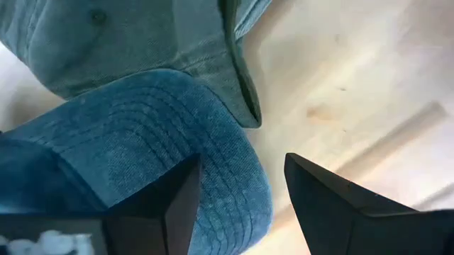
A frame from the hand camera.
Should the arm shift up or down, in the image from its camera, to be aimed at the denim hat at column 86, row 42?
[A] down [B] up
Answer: B
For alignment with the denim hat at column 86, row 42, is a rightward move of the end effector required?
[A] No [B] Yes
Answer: A
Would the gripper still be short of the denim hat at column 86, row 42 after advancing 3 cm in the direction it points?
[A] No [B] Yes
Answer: B
